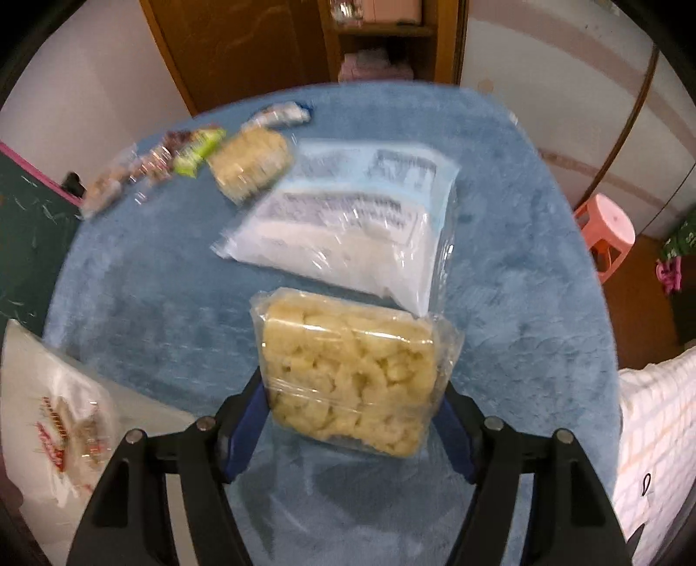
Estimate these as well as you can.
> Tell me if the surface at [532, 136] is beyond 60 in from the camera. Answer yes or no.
no
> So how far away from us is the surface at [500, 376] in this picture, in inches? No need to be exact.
It's 5 in away.
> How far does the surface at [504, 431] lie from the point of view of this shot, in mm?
Somewhere near 65 mm.
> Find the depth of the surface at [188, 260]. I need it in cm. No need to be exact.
Around 19 cm.
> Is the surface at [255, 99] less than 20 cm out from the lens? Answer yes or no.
no
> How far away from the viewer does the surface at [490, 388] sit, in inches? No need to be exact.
5 in, roughly.
